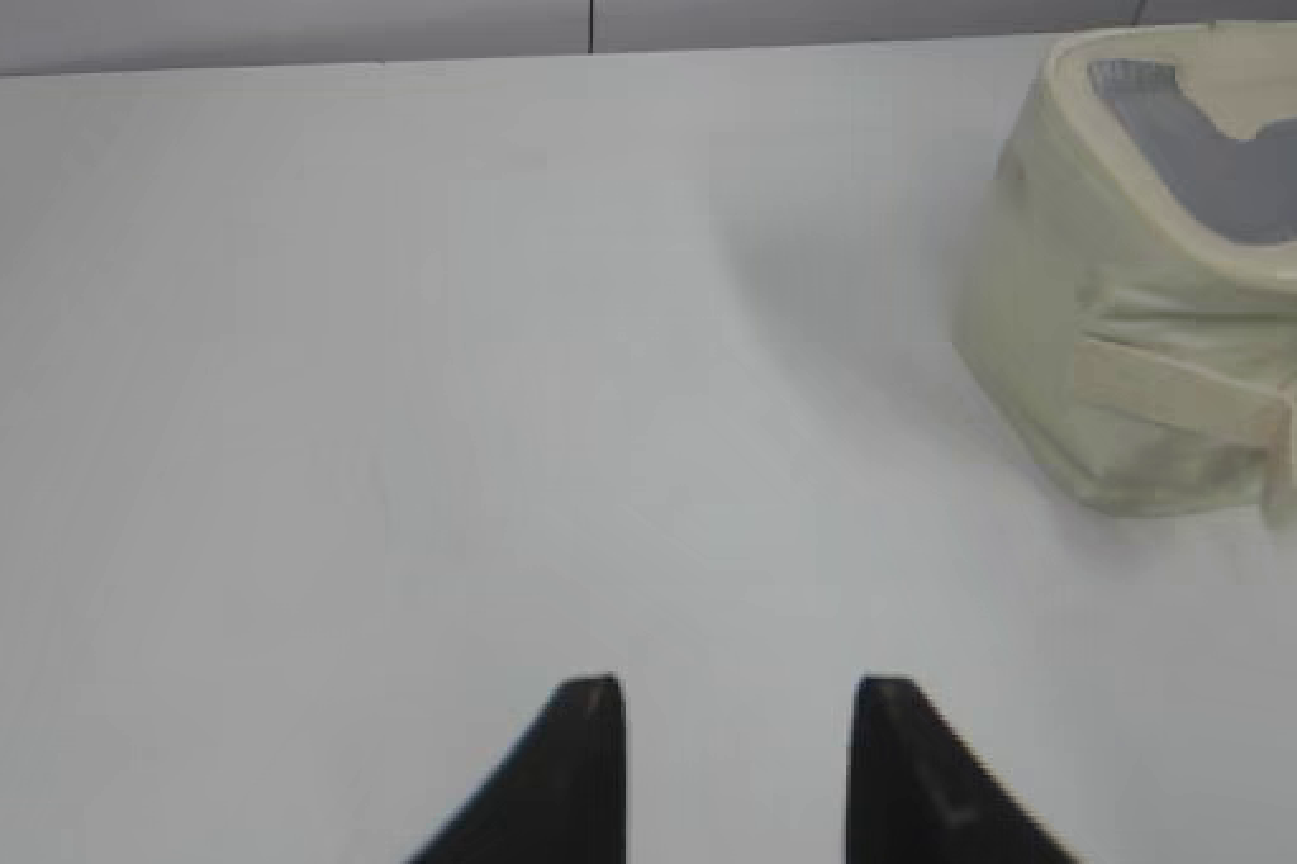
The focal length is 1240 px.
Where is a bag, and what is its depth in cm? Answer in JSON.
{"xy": [1242, 264], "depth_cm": 39.1}
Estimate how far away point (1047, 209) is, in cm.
45.5
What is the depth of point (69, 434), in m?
0.477
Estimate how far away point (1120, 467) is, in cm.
48.3
